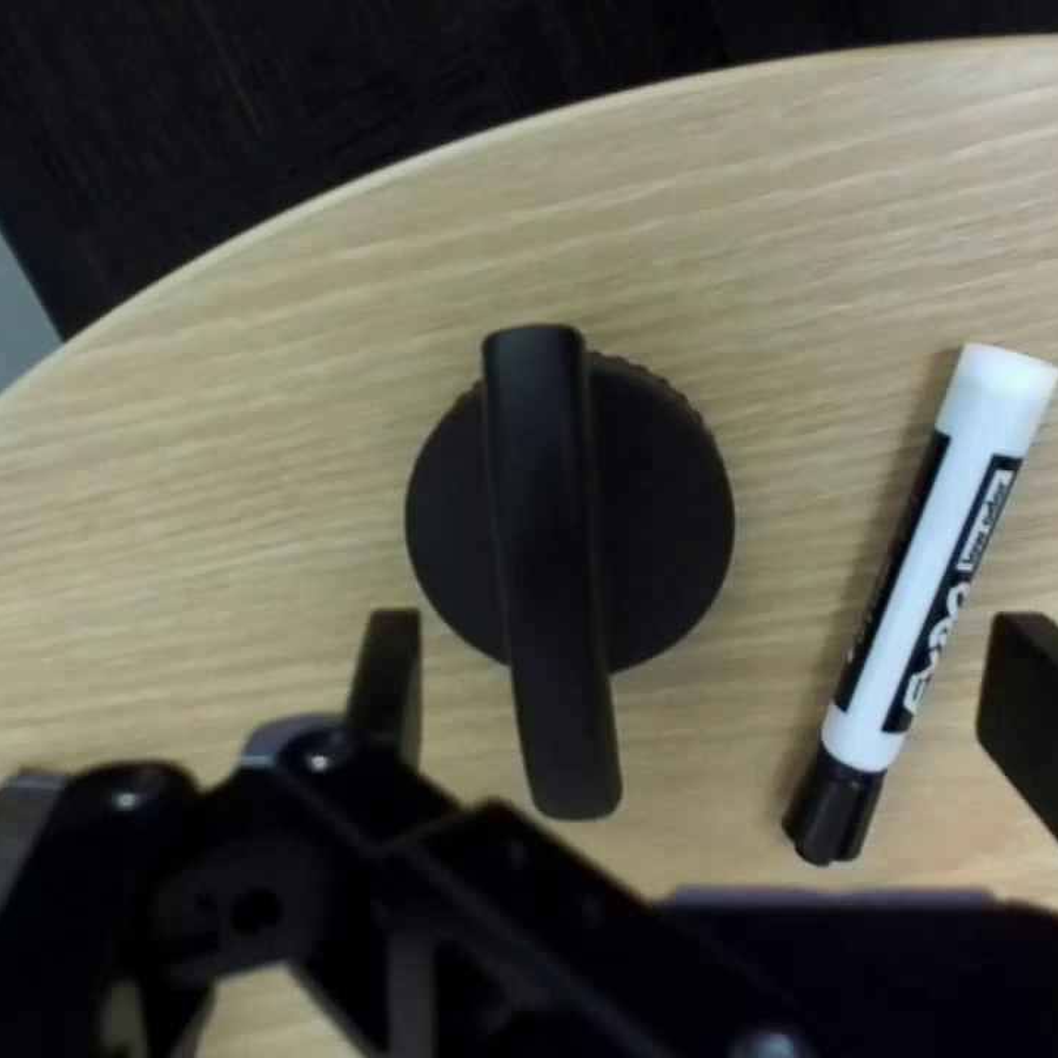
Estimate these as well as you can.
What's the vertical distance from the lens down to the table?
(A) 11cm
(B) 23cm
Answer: (B) 23cm
